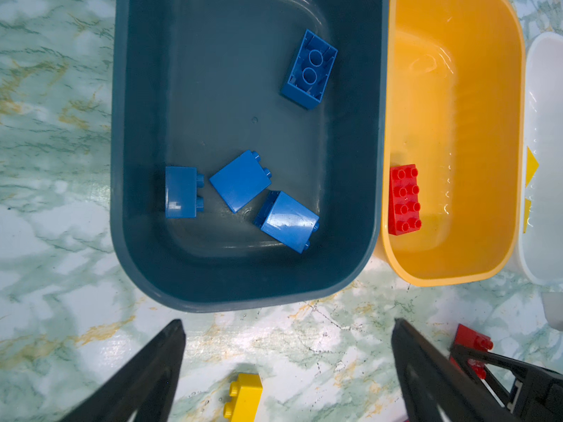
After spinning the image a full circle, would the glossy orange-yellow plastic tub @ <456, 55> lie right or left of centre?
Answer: right
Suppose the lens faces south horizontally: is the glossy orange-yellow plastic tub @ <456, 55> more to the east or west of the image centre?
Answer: west
